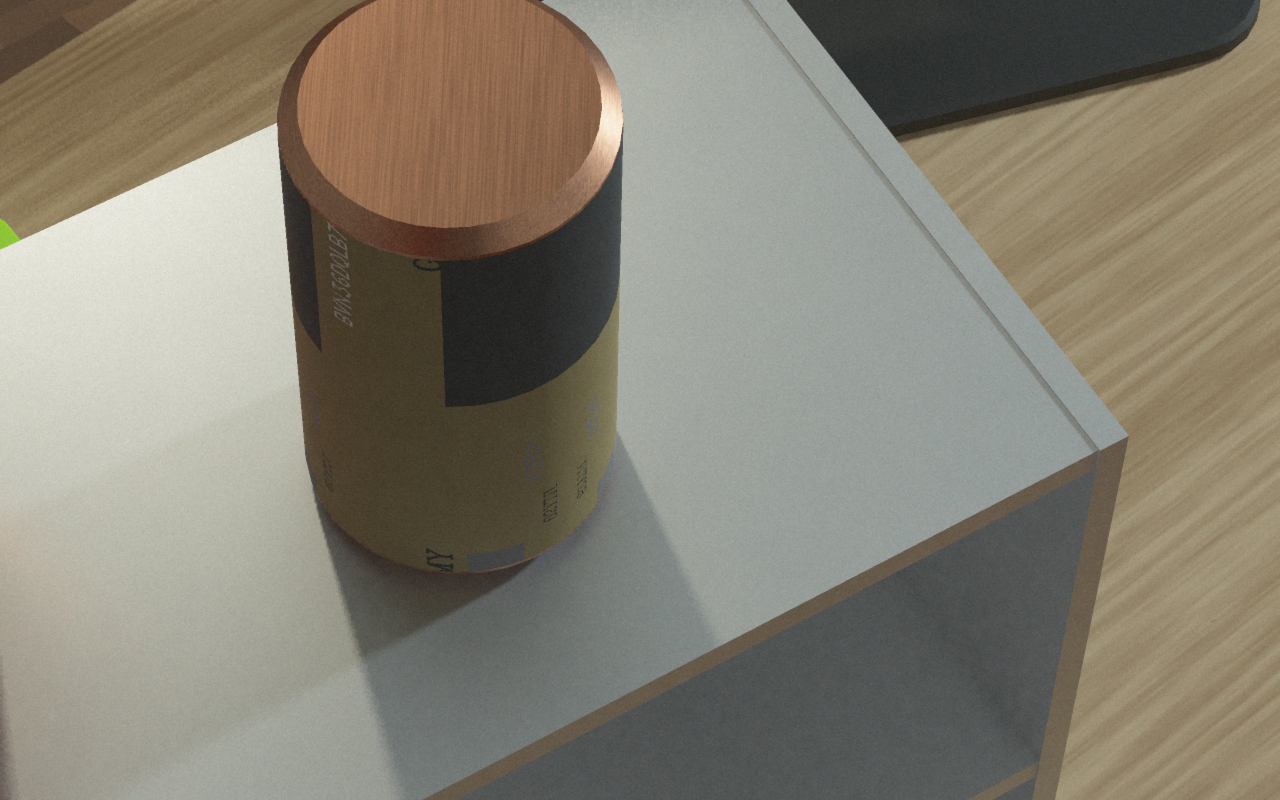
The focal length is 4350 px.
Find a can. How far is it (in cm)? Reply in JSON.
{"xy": [454, 275], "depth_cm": 81.6}
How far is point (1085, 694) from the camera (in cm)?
122.4
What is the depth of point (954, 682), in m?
1.058
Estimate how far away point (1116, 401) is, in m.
1.279
